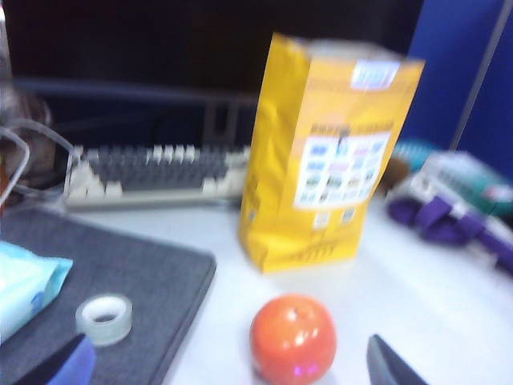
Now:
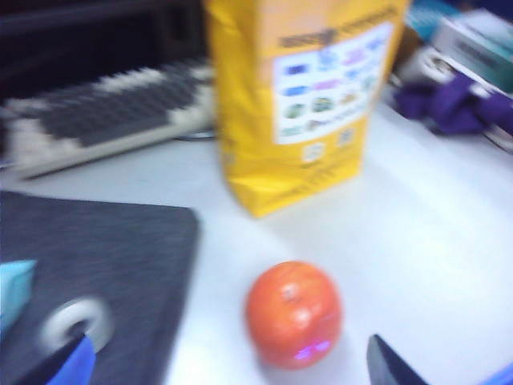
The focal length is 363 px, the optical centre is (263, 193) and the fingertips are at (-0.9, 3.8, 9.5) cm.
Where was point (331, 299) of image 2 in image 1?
[327, 327]
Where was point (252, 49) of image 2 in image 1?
[290, 129]
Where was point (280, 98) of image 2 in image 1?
[305, 169]
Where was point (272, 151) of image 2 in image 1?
[290, 212]
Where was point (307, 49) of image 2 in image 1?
[331, 136]
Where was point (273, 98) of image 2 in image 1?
[300, 168]
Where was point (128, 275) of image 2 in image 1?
[152, 289]
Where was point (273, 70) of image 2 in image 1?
[304, 146]
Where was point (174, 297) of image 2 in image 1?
[188, 313]
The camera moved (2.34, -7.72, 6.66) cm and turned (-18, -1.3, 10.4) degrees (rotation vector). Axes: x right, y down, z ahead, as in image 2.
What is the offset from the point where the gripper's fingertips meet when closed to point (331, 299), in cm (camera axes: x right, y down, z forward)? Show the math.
In image 1: (327, 327)
Lens distortion: small
Without the rotation = (327, 327) rotated by (18, 1.3, -10.4) degrees = (344, 195)
Parallax in y = 195 - 299 = -104 px
Pixels from centre = 195 - 193 = 2 px
Depth = (focal length * move down - pixels from centre * move ahead) / parallax = (363 * (-7.72) - 2 * 6.66) / (-104) = (-2802.36 - 13.32) / (-104) = -2815.68 / (-104) = 27.1 cm
Right of the camera = (x - centre x) * depth / focal length = (331 - 263) * 27.1 / 363 = 5.1 cm
Down from the camera = (y - centre y) * depth / focal length = (299 - 193) * 27.1 / 363 = 7.9 cm
Offset = (right, down, depth) - fingertips = (5.1, 7.9, 27.1) - (-0.9, 3.8, 9.5) = (6.0, 4.1, 17.6) cm
If I closed now, would that point be between the fingertips? no
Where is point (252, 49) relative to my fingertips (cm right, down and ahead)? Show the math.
In image 1: (290, 129)
Lens distortion: small
Without the rotation = (290, 129) rotated by (18, 1.3, -10.4) degrees = (277, -5)
Parallax in y = -5 - 49 = -54 px
Pixels from centre = -5 - 193 = -198 px
Depth = (focal length * move down - pixels from centre * move ahead) / parallax = (363 * (-7.72) - (-198) * 6.66) / (-54) = (-2802.36 - (-1318.68)) / (-54) = -1483.68 / (-54) = 27.5 cm
Right of the camera = (x - centre x) * depth / focal length = (252 - 263) * 27.5 / 363 = -0.8 cm
Down from the camera = (y - centre y) * depth / focal length = (49 - 193) * 27.5 / 363 = -10.9 cm
Offset = (right, down, depth) - fingertips = (-0.8, -10.9, 27.5) - (-0.9, 3.8, 9.5) = (0.1, -14.7, 18.0) cm
If I closed now, would that point be between the fingertips? no
